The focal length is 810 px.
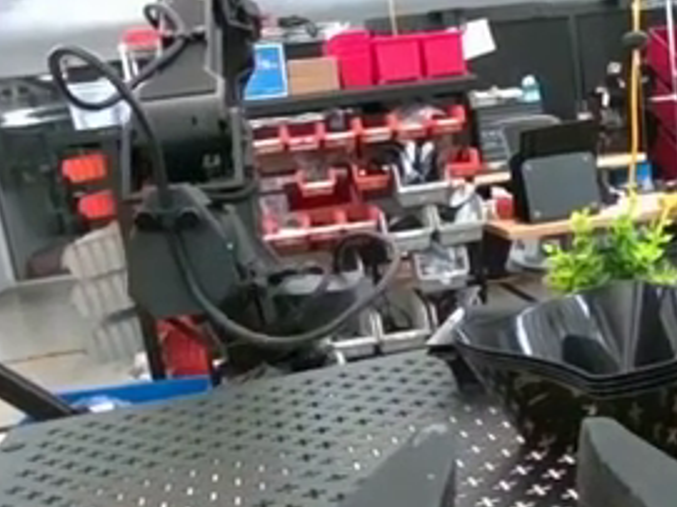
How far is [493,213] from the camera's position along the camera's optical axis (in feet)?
8.199

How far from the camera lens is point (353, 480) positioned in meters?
0.256

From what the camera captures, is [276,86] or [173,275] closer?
[173,275]

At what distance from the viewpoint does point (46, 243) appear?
5325mm

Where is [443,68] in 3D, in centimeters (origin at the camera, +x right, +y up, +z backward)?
(31.3, 53.7, -238.8)

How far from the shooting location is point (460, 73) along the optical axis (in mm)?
2384

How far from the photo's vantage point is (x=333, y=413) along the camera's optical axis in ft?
1.042

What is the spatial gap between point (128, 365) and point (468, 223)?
1307 mm

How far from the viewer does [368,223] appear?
2403 mm

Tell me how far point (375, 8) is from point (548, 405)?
16.449 ft

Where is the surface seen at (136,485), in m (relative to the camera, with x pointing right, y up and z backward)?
(-0.067, -0.079, -0.276)

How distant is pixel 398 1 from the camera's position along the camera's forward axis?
16.449 ft

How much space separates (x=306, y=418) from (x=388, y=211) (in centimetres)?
210.1

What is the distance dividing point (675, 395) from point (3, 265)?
5.585 m

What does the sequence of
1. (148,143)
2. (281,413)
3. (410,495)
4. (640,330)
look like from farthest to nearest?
(148,143)
(281,413)
(640,330)
(410,495)

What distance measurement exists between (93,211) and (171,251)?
95.91 inches

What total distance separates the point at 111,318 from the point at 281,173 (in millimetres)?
902

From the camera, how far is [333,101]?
2.303 m

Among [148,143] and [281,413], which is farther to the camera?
[148,143]

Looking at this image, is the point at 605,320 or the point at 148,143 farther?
the point at 148,143

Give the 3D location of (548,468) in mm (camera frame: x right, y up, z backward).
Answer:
(65, -67, -242)

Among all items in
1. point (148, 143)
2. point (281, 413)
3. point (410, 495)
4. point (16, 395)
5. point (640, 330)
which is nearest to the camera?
point (410, 495)

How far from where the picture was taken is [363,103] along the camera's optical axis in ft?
7.648
